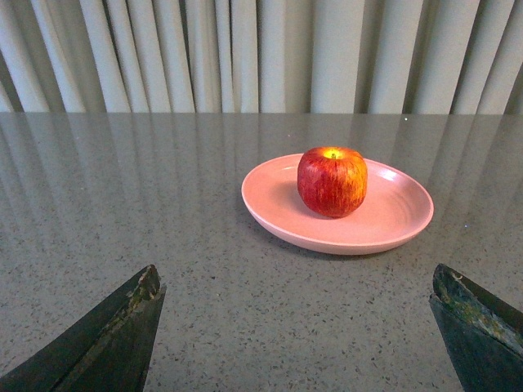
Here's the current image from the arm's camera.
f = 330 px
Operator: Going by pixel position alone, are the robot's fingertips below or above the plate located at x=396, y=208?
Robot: below
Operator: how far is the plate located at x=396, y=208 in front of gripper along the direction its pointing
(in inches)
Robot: 8.4 in
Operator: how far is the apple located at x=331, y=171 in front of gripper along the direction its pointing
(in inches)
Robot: 7.6 in
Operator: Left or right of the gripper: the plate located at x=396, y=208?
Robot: right
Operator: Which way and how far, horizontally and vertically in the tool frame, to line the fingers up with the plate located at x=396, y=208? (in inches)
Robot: 5.3 in right; 4.3 in down
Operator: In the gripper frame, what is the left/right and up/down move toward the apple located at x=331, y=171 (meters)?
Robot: 0.055 m right; 0.056 m down
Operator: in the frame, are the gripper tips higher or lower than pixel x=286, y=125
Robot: lower
